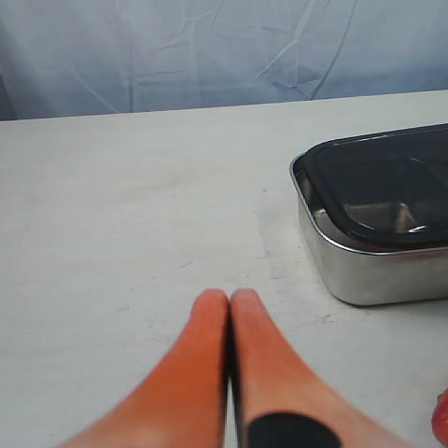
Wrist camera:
Tell me the gap between the fingertips and the lunch box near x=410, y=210. Give it in cm. -> Around 23.3 centimetres
Tell me the gap between the fingertips and the lid. Give it in cm. -> Around 26.9 centimetres
